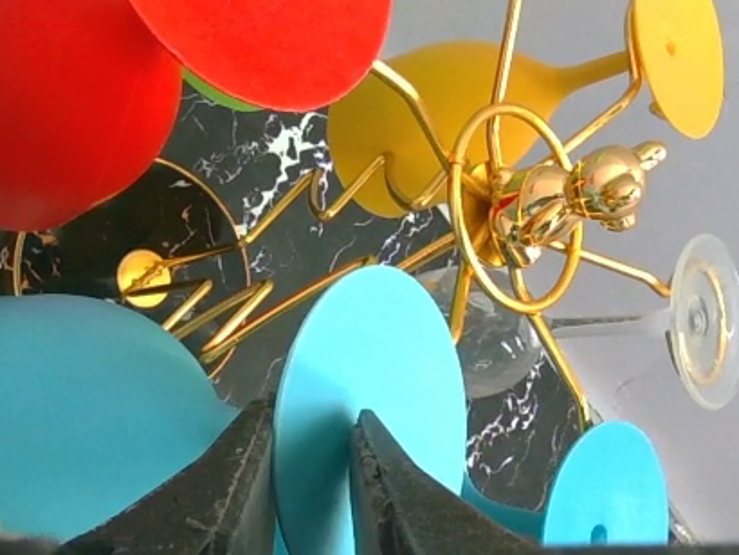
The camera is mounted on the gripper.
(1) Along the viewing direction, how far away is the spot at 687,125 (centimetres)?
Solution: 28
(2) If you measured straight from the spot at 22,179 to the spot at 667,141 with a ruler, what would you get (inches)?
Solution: 19
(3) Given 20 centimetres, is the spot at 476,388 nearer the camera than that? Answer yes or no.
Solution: no
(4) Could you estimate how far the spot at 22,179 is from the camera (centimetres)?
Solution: 22
